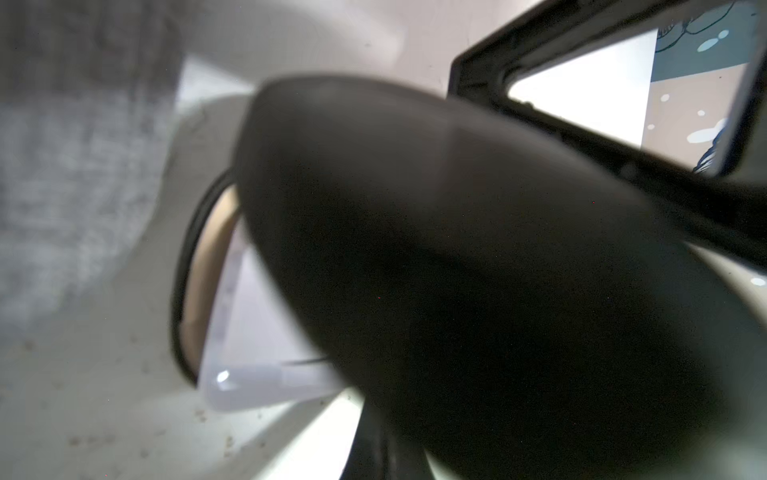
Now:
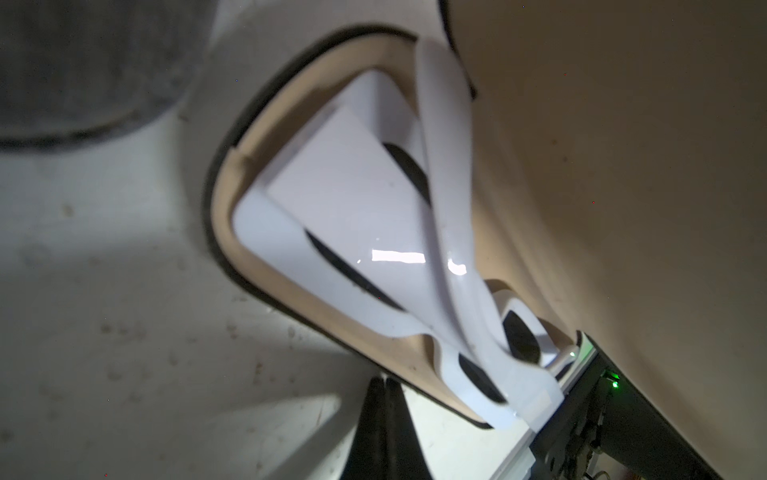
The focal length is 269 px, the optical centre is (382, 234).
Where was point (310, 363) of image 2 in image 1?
[279, 426]
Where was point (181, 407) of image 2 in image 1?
out of view
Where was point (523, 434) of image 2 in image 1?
hidden
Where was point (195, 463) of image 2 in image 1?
out of view
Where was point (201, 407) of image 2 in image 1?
out of view
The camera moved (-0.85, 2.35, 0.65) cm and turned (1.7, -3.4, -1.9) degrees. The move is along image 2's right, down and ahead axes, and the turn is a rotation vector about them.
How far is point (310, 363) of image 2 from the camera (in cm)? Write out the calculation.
Same point in image 1: (279, 426)
Lens distortion: small, but non-square pixels can throw off triangulation
Depth: about 8.0 cm
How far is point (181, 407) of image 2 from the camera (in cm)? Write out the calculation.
Same point in image 1: out of view, so can't triangulate
Depth: about 6.2 cm
